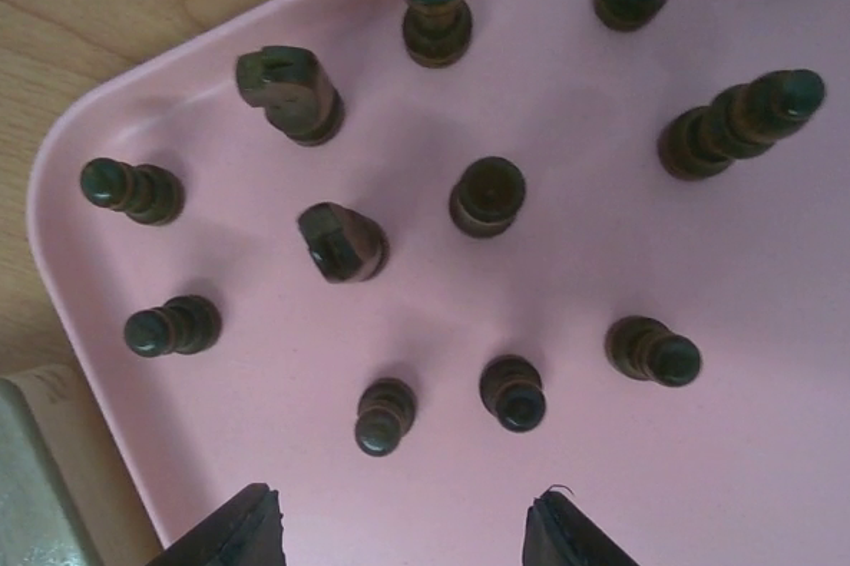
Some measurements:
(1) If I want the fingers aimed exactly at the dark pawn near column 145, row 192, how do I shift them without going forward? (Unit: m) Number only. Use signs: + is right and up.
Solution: (-0.063, +0.042)
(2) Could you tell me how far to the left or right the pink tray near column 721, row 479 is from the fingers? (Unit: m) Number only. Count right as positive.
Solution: +0.080
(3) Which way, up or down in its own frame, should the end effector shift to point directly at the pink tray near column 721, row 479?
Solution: down
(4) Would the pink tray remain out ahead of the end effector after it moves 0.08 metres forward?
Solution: No.
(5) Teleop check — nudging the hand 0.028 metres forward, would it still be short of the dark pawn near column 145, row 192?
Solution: Yes.
